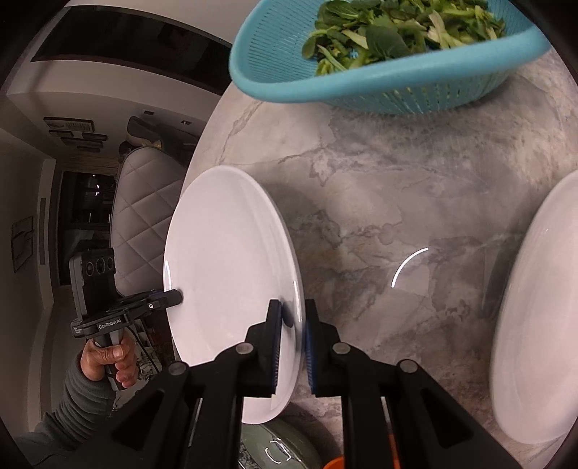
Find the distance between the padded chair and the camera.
565 mm.
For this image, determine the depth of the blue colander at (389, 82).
58 mm.
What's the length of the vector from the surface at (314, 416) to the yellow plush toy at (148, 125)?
Not in the image.
